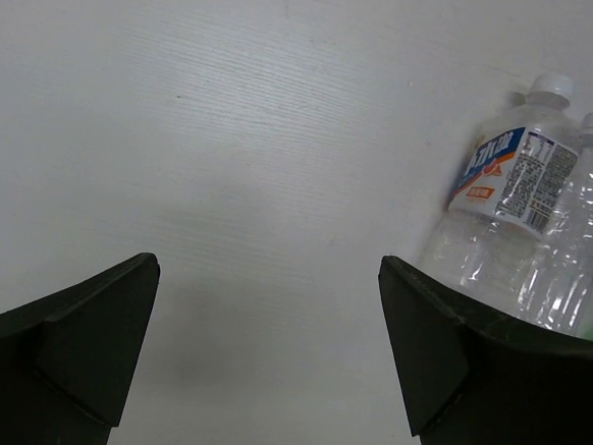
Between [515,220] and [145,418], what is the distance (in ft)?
1.09

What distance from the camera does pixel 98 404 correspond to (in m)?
0.10

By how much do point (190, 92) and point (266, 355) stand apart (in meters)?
0.22

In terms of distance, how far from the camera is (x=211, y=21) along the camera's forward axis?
30.2cm

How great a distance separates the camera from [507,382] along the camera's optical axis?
66mm

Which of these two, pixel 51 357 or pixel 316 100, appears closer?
pixel 51 357

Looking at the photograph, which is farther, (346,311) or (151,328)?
(346,311)

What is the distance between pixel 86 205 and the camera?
299mm

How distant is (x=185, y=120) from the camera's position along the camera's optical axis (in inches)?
12.06

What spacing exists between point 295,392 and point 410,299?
267 millimetres

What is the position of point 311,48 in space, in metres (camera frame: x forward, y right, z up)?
(0.318, 0.012, 0.139)

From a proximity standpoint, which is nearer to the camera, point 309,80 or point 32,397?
point 32,397

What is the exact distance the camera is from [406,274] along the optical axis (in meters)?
0.12

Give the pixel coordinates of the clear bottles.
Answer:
[507,200]

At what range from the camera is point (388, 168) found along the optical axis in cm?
34.2

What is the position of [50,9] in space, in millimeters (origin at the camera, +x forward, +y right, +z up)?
(279, -179, 155)

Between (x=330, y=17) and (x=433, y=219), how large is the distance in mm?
190

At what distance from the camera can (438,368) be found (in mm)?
94
